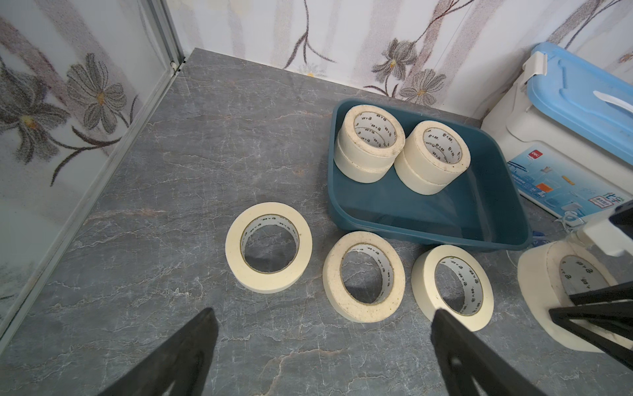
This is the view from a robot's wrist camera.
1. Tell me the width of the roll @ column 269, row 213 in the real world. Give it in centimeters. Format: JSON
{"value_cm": 11.5}
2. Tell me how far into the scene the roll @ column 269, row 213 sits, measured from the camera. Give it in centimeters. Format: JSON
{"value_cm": 32.2}
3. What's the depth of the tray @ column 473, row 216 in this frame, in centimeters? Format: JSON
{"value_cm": 44.1}
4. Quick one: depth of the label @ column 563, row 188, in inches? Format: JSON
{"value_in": 17.3}
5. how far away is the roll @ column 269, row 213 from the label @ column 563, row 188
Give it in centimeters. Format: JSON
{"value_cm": 57.4}
